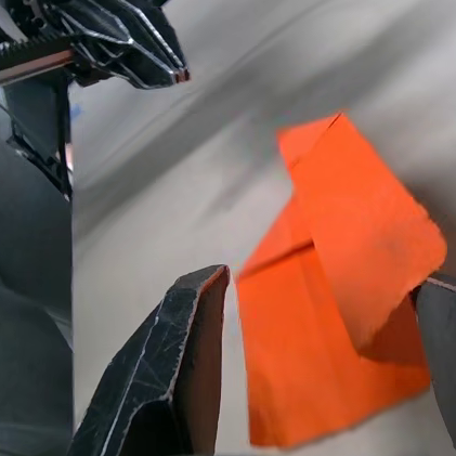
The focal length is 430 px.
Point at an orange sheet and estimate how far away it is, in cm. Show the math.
Pixel: (333, 344)
Edge pixels: (319, 435), (358, 133)
Apparent size = √((358 - 319)² + (435 - 133)²) = 305 px
True size ≈ 9.6 cm
Distance = focal length × true size / apparent size = 430 × 9.6 / 305 = 13.5 cm
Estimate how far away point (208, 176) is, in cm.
24.1
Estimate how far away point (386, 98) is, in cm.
19.4
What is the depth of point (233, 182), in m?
0.225
